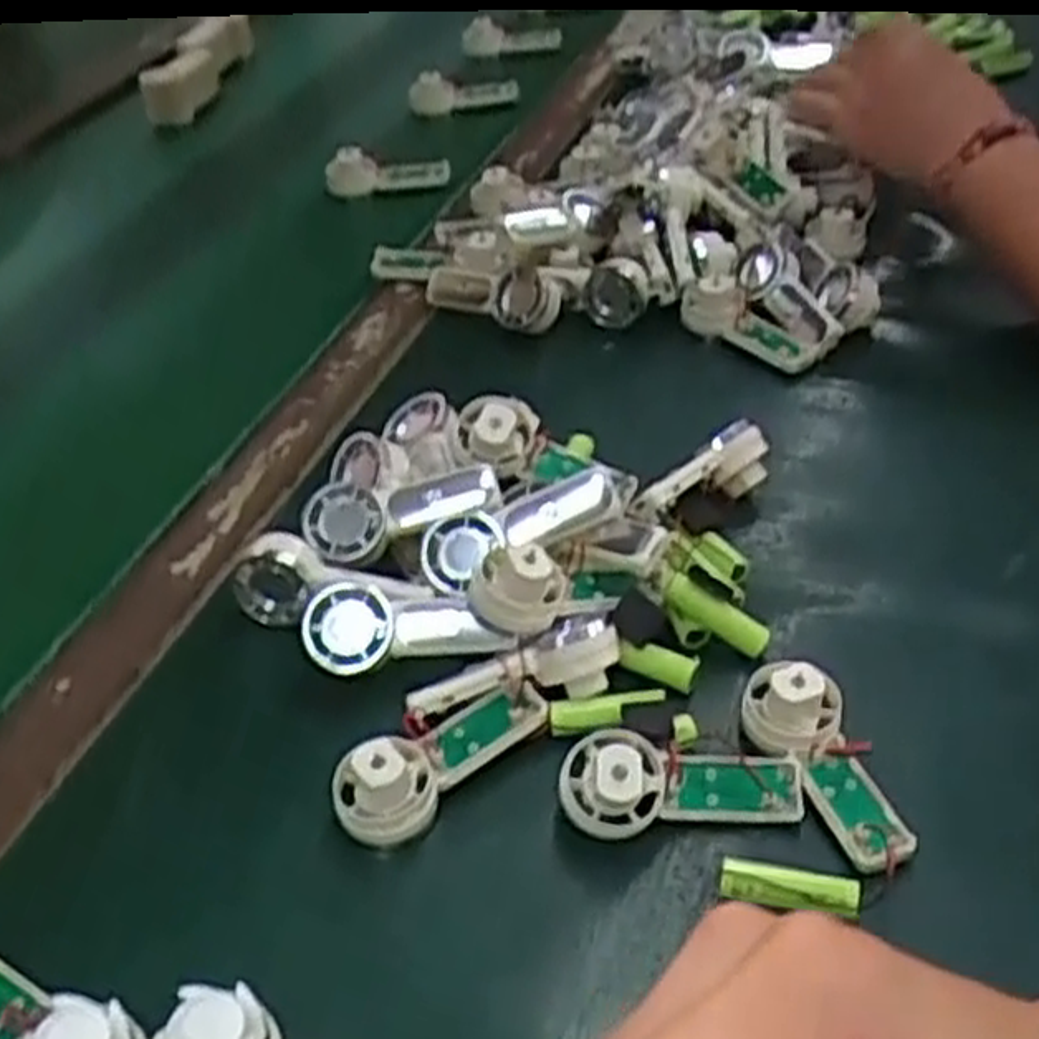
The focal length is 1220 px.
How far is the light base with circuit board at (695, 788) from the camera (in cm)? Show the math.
Edge pixels: (556, 790), (799, 767)
Real size ≈ 9.6 cm
Size in pixels = sqrt((799 - 556)^2 + (790 - 767)^2) = 244 px
Distance from the camera = focal length * real size / size in pixels = 1220 * 9.6 / 244 = 48.0 cm
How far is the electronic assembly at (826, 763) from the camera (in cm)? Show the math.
Edge pixels: (755, 670), (910, 857)
Real size ≈ 9.7 cm
Size in pixels = sqrt((910 - 755)^2 + (857 - 670)^2) = 243 px
Distance from the camera = focal length * real size / size in pixels = 1220 * 9.7 / 243 = 48.7 cm
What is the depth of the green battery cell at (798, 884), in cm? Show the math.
Edge pixels: (719, 877), (861, 901)
Real size ≈ 5.3 cm
Size in pixels = sqrt((861 - 719)^2 + (901 - 877)^2) = 144 px
Distance from the camera = focal length * real size / size in pixels = 1220 * 5.3 / 144 = 44.9 cm
